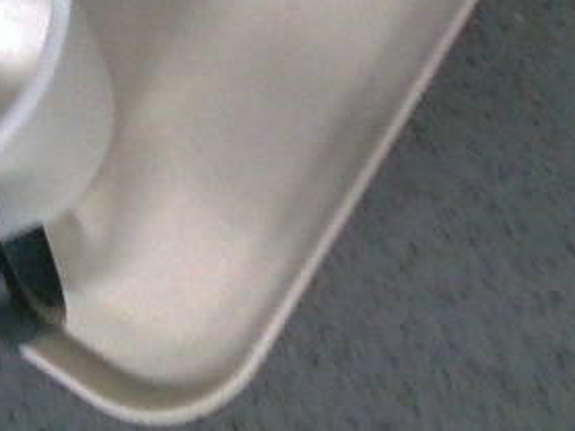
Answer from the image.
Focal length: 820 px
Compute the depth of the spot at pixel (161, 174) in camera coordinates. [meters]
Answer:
0.258 m
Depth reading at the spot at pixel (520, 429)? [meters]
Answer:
0.245 m
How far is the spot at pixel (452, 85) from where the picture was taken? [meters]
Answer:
0.270 m
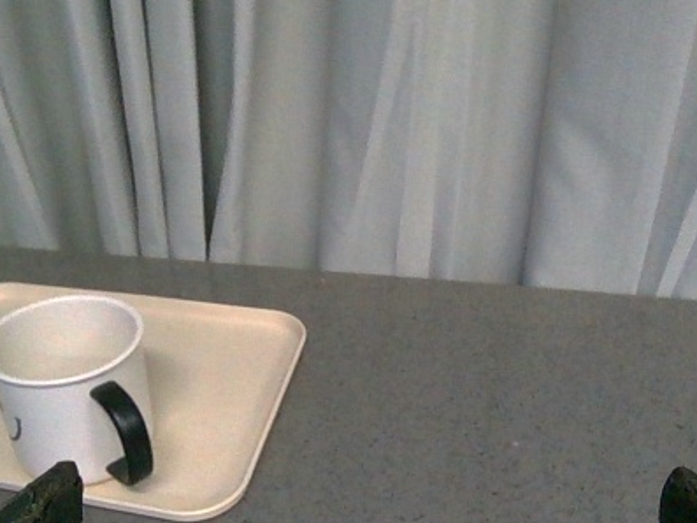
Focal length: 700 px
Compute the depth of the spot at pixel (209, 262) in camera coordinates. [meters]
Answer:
0.697 m
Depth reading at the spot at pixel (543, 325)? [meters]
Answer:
0.596 m
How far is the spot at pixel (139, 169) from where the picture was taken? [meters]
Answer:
0.647 m
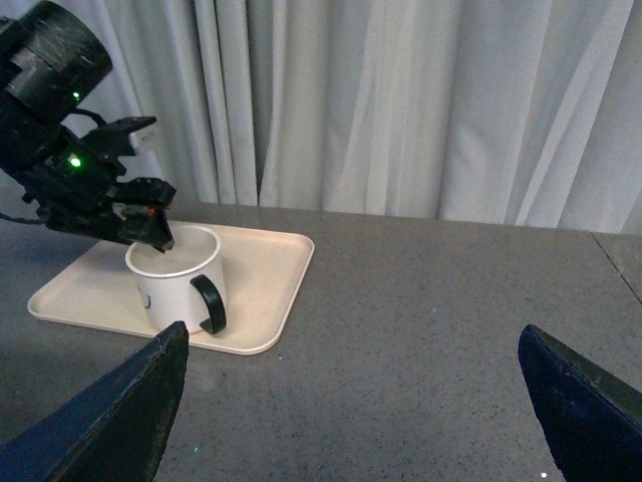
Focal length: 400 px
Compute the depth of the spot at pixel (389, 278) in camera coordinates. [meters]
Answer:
0.512 m
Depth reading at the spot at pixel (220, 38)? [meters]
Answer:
0.554 m
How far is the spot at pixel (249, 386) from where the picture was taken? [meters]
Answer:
0.372 m
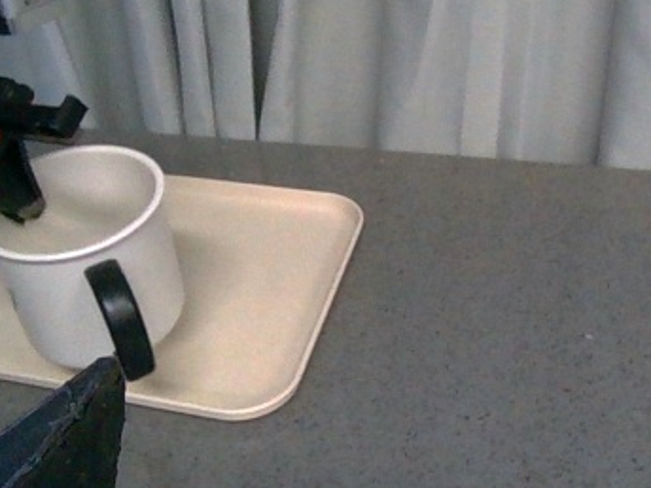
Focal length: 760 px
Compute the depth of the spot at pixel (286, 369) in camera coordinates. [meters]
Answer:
0.441 m
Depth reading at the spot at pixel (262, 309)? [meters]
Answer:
0.490 m
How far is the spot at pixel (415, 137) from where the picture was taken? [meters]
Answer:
0.647 m
